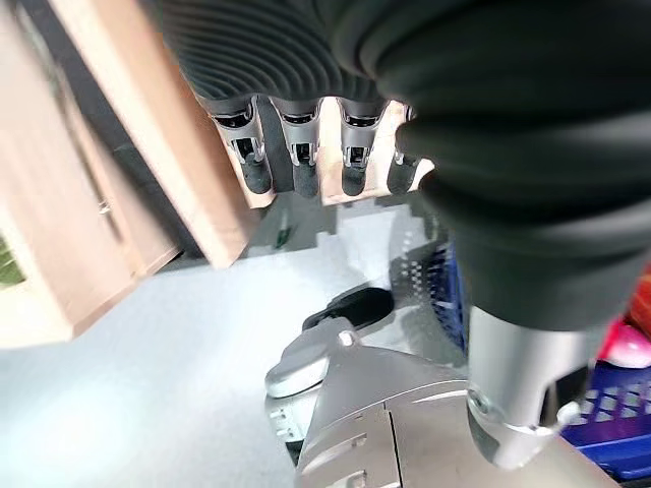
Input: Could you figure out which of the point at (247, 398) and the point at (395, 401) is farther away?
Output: point at (247, 398)
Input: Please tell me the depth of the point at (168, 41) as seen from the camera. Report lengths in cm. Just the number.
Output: 7.2
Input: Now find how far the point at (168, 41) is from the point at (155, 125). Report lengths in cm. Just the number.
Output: 15.9
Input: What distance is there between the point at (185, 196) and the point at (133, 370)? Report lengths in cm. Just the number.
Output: 62.9
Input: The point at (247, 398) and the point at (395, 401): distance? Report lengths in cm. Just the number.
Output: 59.9
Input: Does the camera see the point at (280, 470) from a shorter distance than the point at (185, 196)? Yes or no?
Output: no
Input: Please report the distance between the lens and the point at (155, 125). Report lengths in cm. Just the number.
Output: 20.6
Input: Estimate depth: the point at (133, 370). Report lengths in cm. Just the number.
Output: 69.8
